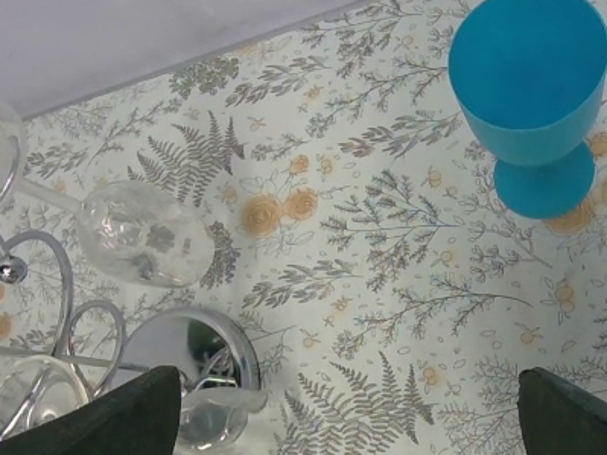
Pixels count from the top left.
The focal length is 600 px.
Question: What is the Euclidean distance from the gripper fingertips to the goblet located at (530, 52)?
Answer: I estimate 26.6 cm.

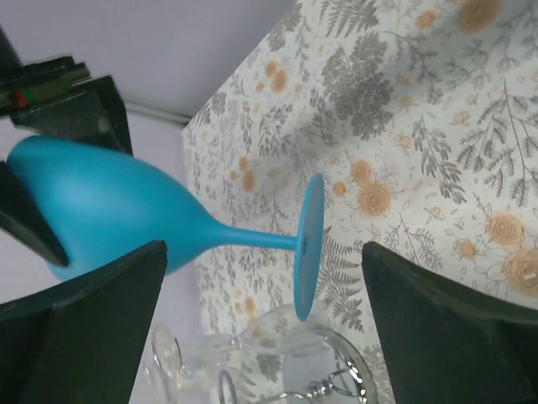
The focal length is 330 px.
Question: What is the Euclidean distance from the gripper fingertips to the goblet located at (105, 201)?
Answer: I estimate 8.2 cm.

